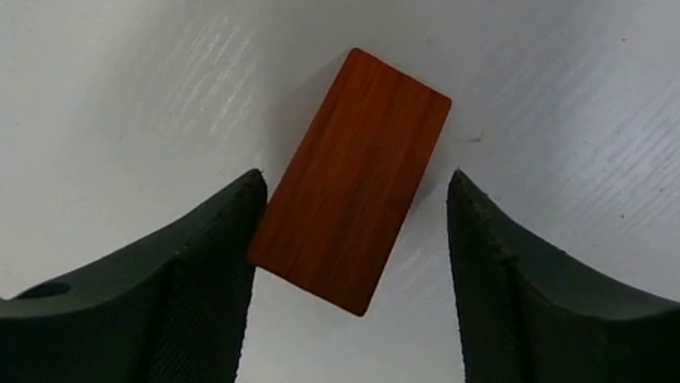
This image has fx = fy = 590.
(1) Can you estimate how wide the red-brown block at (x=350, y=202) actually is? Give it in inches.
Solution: Approximately 1.2 inches.
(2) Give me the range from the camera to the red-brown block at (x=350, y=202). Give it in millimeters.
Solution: Approximately 137 millimeters.
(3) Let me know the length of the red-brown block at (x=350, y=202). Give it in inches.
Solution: Approximately 2.2 inches.
